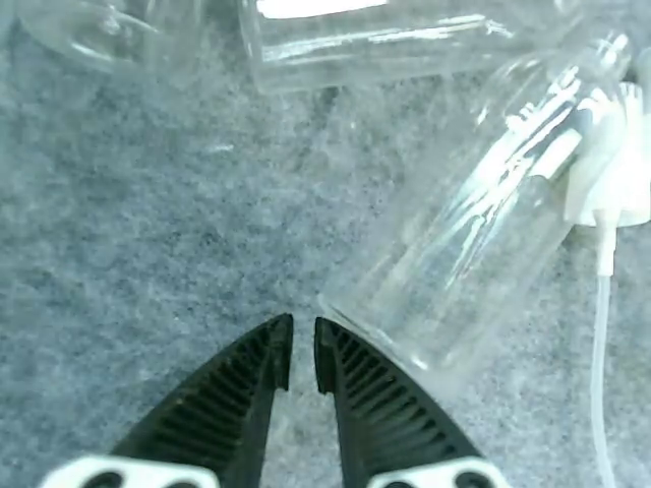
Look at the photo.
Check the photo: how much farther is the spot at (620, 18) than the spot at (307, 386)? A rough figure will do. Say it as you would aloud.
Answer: three centimetres
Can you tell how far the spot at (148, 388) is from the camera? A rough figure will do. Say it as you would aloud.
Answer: twelve centimetres
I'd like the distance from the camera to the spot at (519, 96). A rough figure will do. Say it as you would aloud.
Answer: fifteen centimetres
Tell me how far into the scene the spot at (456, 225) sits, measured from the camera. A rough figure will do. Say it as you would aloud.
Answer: fourteen centimetres
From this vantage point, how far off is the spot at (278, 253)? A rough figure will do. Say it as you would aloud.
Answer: thirteen centimetres
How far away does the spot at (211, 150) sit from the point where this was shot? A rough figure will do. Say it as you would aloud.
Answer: thirteen centimetres
